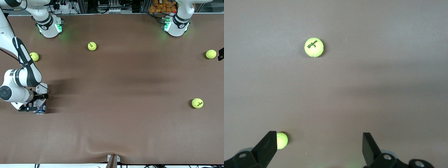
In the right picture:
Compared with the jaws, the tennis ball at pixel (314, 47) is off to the left.
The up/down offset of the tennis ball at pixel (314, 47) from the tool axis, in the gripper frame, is 16 cm up.
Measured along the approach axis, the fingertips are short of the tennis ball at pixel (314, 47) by 35 cm.
